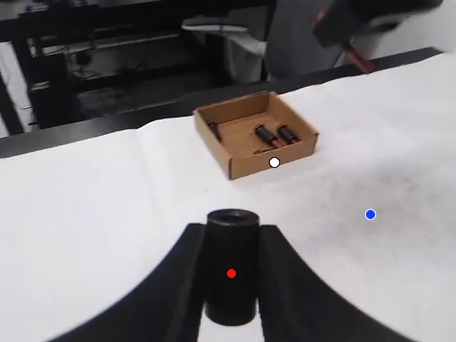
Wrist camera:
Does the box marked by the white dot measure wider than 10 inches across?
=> no
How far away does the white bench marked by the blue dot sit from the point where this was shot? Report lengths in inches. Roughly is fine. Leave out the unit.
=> 18
